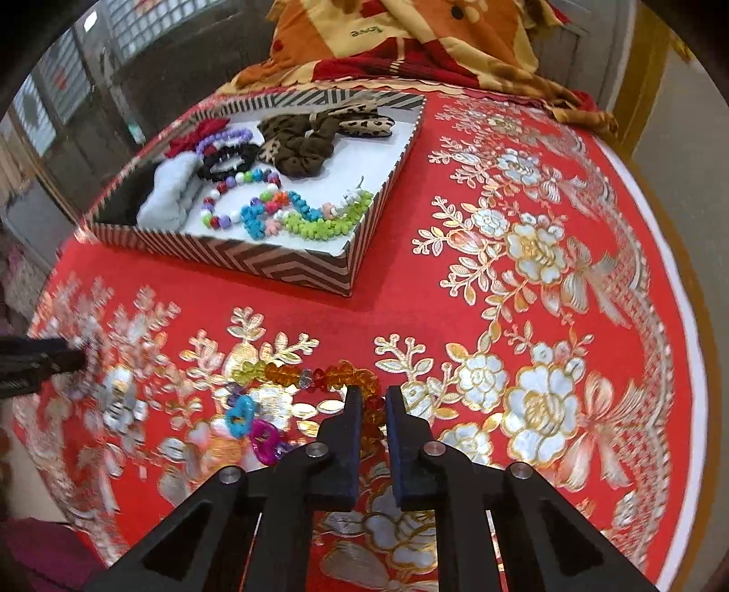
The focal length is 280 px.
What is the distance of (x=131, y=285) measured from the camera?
0.173 m

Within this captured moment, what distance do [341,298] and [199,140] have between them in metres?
0.301

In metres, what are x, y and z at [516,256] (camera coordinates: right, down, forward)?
(0.097, -0.043, 0.161)

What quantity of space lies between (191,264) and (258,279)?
0.214 feet

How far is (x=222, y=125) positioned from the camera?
0.258 m

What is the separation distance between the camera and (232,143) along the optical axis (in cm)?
25.0

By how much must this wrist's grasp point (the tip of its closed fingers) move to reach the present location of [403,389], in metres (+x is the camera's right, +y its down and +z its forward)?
(0.016, -0.005, 0.002)

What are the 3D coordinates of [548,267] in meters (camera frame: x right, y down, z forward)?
(0.120, -0.037, 0.156)

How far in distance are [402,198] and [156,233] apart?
17.7cm

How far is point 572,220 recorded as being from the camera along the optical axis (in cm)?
17.5

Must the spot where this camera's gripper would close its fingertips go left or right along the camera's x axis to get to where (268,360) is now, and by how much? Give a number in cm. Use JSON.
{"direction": "left", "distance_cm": 5.3}

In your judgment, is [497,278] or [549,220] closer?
[497,278]

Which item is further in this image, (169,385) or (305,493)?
(169,385)

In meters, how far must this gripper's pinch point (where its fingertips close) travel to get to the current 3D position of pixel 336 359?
0.026

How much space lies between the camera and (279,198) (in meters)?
0.178

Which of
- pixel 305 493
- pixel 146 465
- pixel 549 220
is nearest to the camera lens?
pixel 305 493

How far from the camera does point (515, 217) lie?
17.6cm

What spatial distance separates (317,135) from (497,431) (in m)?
0.248

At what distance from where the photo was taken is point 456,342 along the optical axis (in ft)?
0.456

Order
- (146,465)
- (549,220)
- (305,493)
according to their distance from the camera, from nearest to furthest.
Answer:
(305,493), (146,465), (549,220)

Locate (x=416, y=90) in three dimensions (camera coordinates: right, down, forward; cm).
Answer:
(7.2, -33.8, 30.1)

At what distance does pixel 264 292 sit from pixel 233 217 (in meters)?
0.071

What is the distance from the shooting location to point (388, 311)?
14.9 centimetres

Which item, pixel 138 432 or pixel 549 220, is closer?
pixel 138 432

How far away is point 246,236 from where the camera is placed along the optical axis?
0.579 feet

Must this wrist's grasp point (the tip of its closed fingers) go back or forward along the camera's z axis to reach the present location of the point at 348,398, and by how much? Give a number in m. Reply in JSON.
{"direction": "back", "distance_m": 0.021}

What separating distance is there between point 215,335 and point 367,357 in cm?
9.1
